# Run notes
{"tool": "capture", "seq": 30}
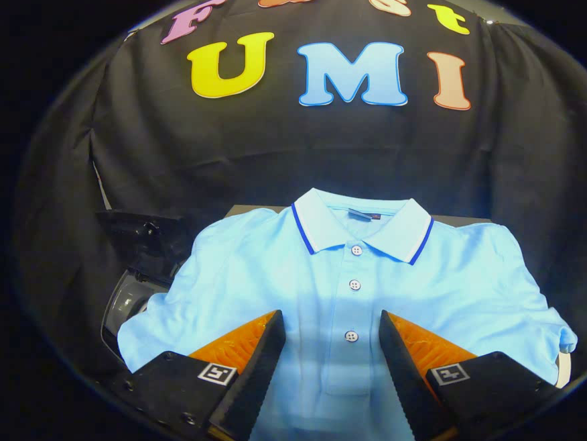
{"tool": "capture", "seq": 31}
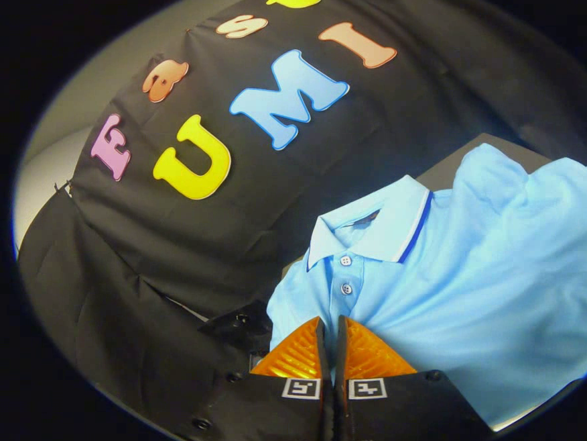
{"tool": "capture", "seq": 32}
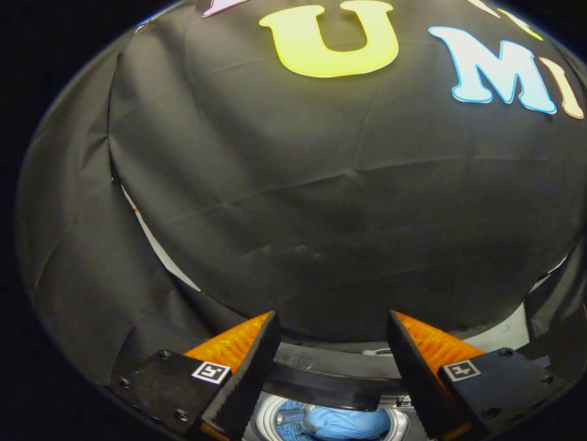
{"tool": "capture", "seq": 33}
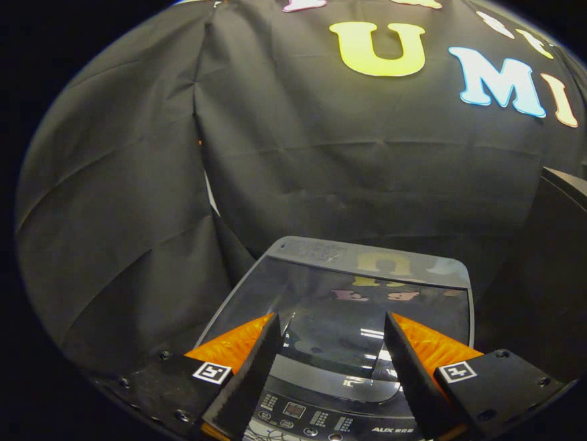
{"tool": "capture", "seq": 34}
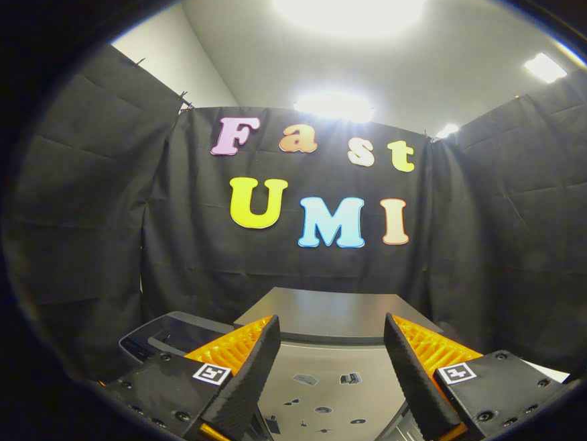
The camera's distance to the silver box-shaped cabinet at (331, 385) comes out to 0.288 meters.
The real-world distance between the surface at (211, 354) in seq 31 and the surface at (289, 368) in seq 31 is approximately 1.007 meters.
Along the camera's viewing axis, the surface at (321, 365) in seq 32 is 0.265 meters out.
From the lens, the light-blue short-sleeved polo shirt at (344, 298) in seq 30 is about 0.160 meters away.
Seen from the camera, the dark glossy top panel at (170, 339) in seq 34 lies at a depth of 0.583 meters.
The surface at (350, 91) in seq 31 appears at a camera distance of 0.601 meters.
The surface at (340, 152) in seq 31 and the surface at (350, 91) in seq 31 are 0.258 meters apart.
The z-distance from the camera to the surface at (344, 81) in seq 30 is 0.575 meters.
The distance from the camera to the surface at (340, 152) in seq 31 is 0.726 meters.
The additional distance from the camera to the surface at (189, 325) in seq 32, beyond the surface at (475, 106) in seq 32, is 0.234 meters.
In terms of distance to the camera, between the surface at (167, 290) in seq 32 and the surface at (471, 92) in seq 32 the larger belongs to the surface at (167, 290) in seq 32.
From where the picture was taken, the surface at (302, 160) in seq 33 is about 0.681 meters away.
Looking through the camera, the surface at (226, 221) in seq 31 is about 0.858 meters away.
